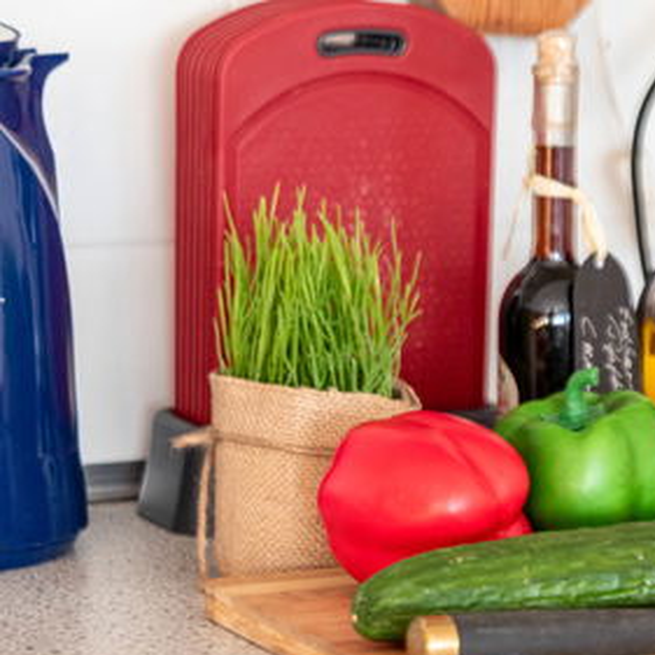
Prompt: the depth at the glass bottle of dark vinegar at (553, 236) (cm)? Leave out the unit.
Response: 154.4

